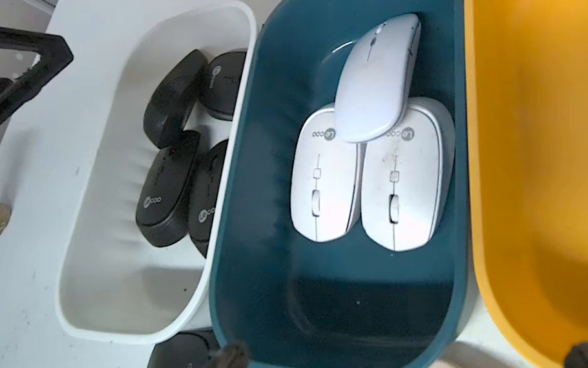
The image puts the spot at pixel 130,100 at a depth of 447 mm.
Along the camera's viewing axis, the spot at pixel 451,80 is 295 mm out.
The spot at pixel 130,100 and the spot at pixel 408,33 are 275 mm apart.
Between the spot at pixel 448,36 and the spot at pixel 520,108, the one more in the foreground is the spot at pixel 520,108.
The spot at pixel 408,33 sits 289 mm from the camera.
